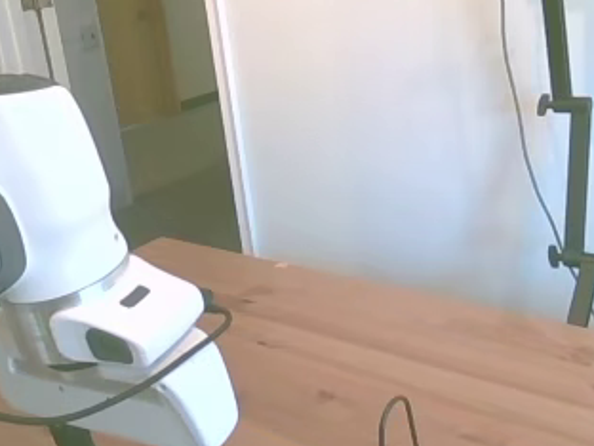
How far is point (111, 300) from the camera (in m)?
0.47
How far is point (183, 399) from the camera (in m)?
0.45
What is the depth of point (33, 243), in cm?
44.1
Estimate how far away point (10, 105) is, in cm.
42.6
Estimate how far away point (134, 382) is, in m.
0.48
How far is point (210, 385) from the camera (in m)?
0.47
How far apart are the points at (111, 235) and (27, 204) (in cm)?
6.4
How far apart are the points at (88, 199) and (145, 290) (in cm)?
7.1
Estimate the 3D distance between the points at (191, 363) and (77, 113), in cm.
16.9
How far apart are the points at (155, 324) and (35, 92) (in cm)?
15.5
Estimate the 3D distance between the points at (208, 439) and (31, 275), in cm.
14.9
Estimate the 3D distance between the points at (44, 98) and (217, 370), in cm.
20.1
